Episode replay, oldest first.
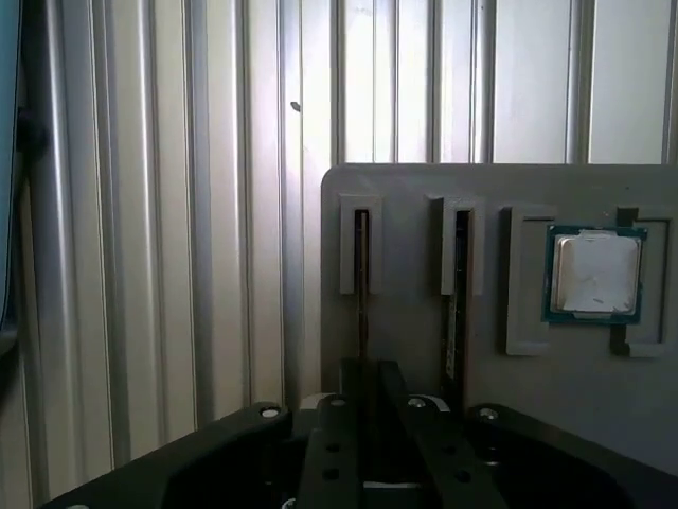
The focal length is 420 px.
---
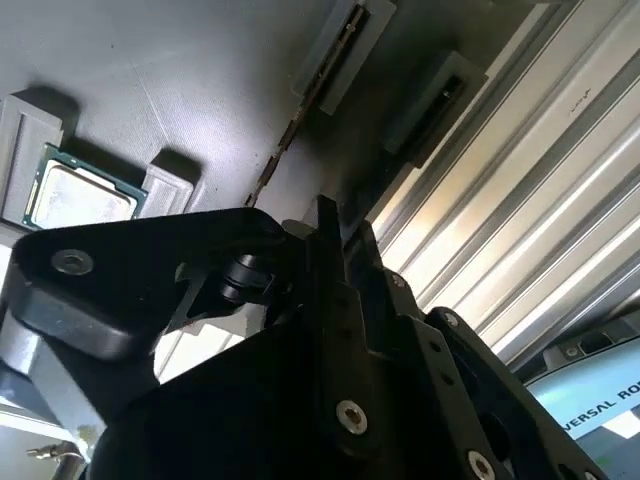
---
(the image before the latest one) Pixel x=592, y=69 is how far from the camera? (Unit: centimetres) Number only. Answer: 16.7
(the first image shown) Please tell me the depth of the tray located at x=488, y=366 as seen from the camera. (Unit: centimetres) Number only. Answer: 16.9
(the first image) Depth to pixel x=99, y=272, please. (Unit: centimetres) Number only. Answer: 18.0
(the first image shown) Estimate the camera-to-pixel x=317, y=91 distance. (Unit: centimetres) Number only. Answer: 17.1
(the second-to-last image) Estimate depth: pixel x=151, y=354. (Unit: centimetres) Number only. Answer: 18.2
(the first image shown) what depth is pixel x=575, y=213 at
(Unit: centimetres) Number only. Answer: 16.1
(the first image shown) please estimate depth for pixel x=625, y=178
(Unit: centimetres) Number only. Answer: 16.1
